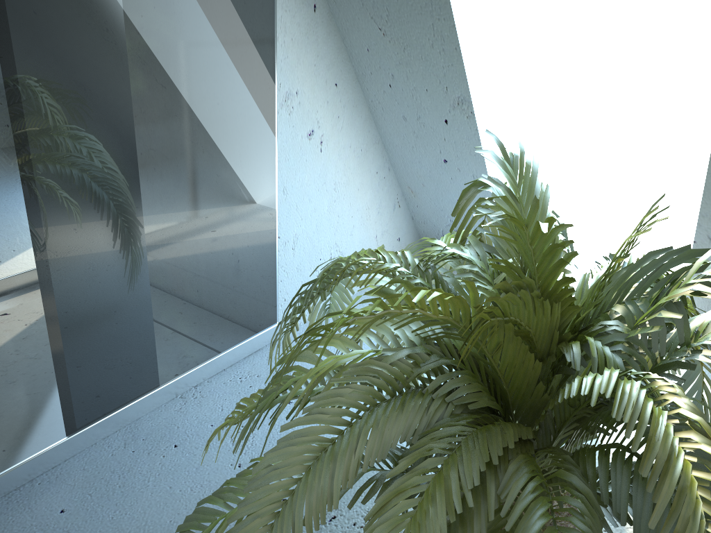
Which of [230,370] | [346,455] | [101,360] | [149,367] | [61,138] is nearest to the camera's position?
[346,455]

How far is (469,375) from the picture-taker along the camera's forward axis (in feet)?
3.04

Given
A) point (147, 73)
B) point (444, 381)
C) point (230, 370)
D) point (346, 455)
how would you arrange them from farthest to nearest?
point (230, 370) > point (147, 73) > point (444, 381) > point (346, 455)

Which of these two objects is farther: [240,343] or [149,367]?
[240,343]

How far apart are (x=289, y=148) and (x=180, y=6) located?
1.82 ft

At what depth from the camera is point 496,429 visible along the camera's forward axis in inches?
33.4

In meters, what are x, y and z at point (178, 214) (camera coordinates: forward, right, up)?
(1.61, -0.46, 0.14)

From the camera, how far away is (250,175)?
5.85ft

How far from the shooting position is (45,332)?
1.39 metres

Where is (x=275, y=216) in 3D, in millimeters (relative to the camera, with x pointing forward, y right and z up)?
(1927, -249, 158)

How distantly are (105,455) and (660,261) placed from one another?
134 cm

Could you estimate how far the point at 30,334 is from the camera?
1357 millimetres

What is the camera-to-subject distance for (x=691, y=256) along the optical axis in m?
0.88

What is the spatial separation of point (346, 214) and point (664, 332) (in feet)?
4.80

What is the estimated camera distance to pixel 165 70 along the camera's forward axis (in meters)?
1.46

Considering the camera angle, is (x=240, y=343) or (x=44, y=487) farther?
(x=240, y=343)

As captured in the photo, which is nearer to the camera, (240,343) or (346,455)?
(346,455)

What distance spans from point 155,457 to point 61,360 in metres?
0.34

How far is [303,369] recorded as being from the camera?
981 millimetres

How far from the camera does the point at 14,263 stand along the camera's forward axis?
1.28 meters

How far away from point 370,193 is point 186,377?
98cm

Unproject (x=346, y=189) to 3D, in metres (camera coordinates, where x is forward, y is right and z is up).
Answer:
(2.20, -0.03, 0.28)

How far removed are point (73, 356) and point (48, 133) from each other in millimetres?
526
